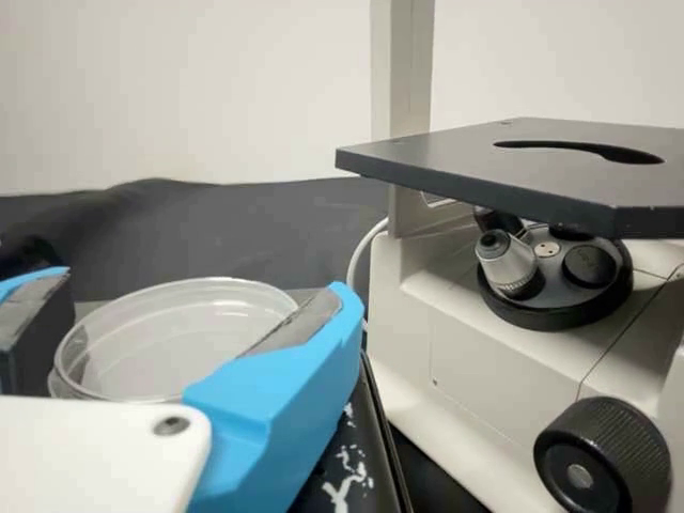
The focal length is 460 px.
pixel 135,204 vs pixel 124,242 nearer:
pixel 124,242
pixel 134,213 vs pixel 79,261 closest:
pixel 79,261
farther of pixel 91,231 and pixel 269,65:
pixel 269,65
pixel 142,233 depth from viewpoint (centimetres):
59
line length pixel 134,213 to pixel 135,204 (centimetres):
3
